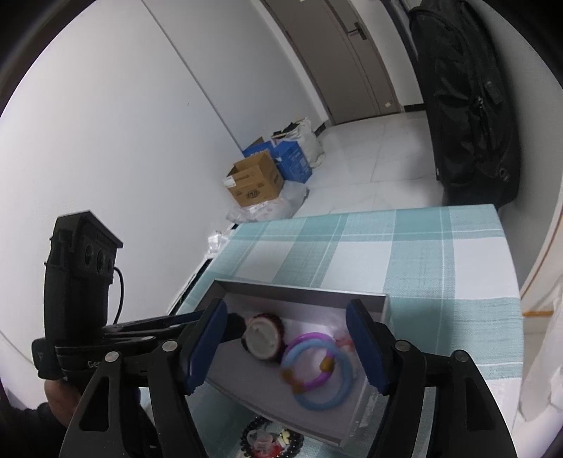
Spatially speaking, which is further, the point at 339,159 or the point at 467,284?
the point at 339,159

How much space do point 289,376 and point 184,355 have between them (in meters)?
0.127

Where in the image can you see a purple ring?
[321,336]

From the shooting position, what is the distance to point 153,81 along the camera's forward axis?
0.757 m

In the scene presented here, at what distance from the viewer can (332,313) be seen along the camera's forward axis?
0.560 feet

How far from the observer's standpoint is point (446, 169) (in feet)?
1.041

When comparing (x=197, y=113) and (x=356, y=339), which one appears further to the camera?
(x=197, y=113)

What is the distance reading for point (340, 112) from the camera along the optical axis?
6.830ft

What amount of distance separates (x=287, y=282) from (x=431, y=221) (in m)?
0.194

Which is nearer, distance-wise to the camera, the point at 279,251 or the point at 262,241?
the point at 279,251

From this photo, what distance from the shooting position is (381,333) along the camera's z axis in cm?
8.0

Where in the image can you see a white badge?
[271, 439]

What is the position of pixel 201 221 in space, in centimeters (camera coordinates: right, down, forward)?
(-47.5, -12.8, 113.1)

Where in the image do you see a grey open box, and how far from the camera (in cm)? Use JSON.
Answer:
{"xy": [299, 291], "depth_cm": 16.6}

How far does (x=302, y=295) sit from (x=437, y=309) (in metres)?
0.121

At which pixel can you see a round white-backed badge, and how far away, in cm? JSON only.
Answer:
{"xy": [262, 338], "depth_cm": 19.6}

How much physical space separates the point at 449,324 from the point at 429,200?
0.876 m

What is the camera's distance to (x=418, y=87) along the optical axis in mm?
1428

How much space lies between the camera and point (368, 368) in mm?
73

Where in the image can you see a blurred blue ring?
[320,375]

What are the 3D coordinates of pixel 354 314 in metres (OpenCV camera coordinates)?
(0.032, 0.034, 0.097)

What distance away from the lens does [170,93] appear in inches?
33.87
